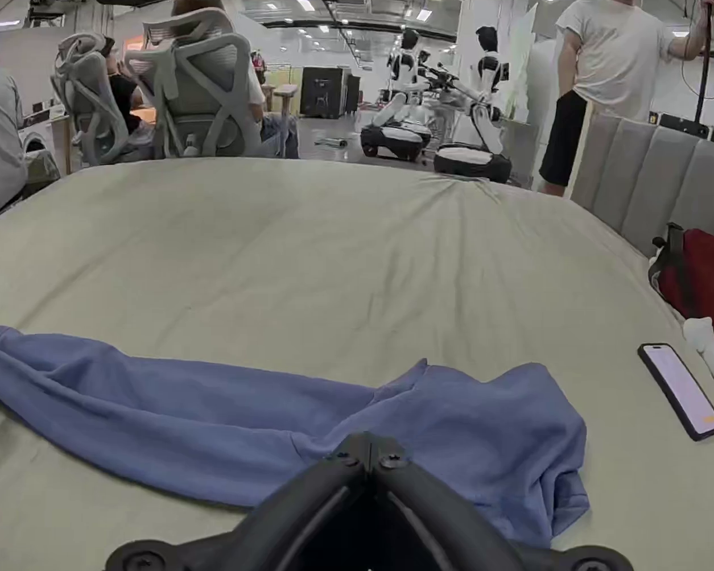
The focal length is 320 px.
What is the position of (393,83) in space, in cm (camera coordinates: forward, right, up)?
(312.5, 37.2, 224.1)

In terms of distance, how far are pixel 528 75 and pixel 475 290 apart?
3604 millimetres

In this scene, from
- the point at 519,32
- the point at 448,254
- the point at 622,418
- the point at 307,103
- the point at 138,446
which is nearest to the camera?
the point at 138,446

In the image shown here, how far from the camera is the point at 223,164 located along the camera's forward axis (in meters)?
0.930

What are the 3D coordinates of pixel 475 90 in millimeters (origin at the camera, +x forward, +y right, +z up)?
(2305, 981, 1664)

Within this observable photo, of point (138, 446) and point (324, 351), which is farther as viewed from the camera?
point (324, 351)

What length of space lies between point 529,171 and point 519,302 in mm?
2971

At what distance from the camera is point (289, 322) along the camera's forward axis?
1.096 feet

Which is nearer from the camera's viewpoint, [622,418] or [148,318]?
[622,418]

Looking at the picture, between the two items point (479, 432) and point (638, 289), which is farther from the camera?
point (638, 289)

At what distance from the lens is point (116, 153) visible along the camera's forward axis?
4.224 ft

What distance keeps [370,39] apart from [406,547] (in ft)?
24.837

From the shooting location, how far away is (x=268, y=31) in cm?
546.3

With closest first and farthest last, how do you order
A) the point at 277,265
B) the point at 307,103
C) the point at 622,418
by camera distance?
the point at 622,418 < the point at 277,265 < the point at 307,103

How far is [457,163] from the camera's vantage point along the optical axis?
2.600 meters

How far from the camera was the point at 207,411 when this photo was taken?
0.684 feet

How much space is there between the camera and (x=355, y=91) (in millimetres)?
5882

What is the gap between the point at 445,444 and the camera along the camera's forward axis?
18.4 centimetres

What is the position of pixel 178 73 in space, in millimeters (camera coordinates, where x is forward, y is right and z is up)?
(822, -601, 702)

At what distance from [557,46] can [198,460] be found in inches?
134.05

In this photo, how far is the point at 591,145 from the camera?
2.716 feet

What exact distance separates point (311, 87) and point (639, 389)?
693.2cm

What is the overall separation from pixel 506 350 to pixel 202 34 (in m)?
1.174
